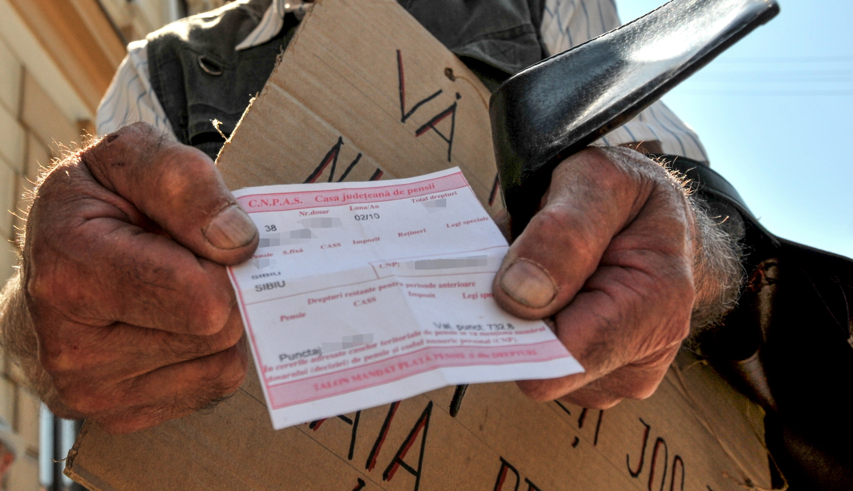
how long is the white paper slip at (379, 296)
In centimeters, please.
Answer:
13.0
Width of the white paper slip at (379, 296) please. In centimeters, please.
Answer:
8.3
